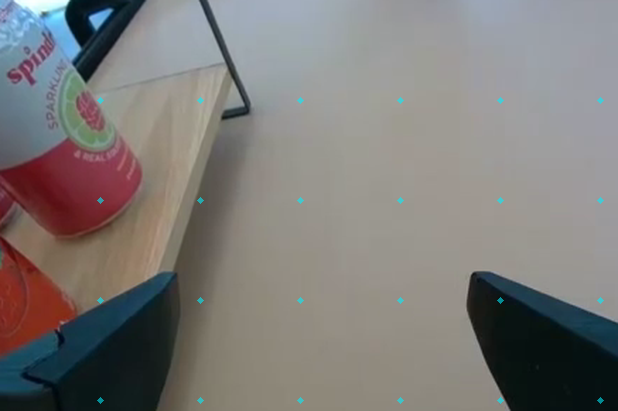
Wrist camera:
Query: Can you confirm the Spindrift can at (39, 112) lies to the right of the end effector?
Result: Nope
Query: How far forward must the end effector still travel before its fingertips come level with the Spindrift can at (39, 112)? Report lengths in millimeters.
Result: 114 mm
